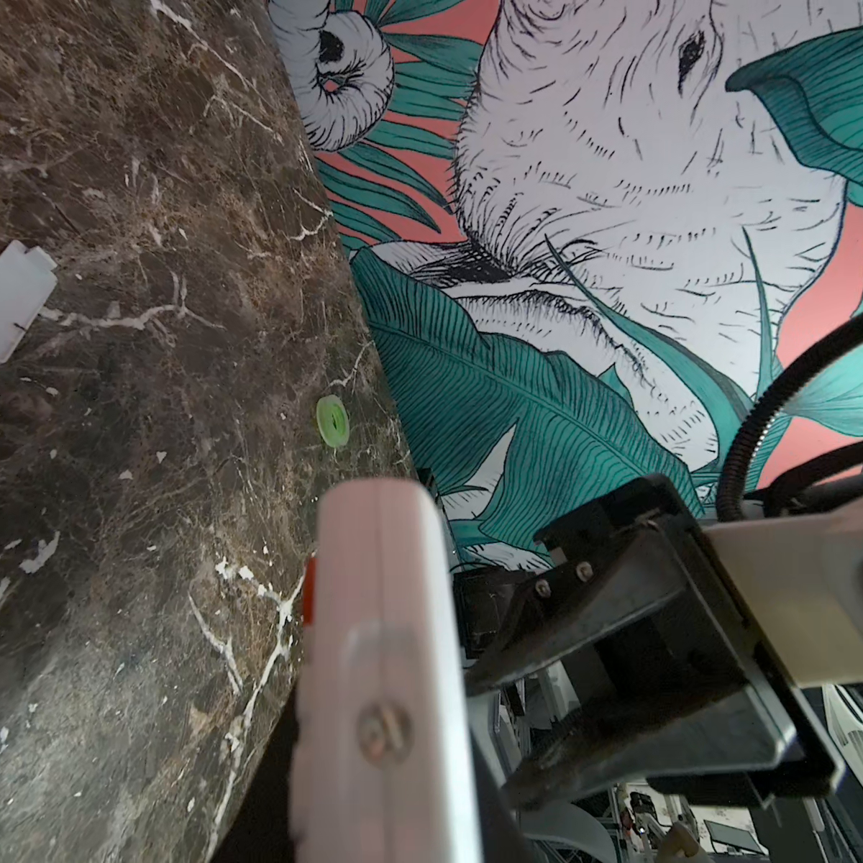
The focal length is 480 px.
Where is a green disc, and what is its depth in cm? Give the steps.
Location: (333, 421)
Endpoints: (327, 395), (337, 447)
Apparent size = √((337 - 327)² + (447 - 395)²) = 53 px
True size ≈ 5.3 cm
Depth = focal length · true size / apparent size = 480 · 5.3 / 53 = 48.0 cm
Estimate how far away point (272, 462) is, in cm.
39.8
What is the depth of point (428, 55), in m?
0.657
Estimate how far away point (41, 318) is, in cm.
23.9
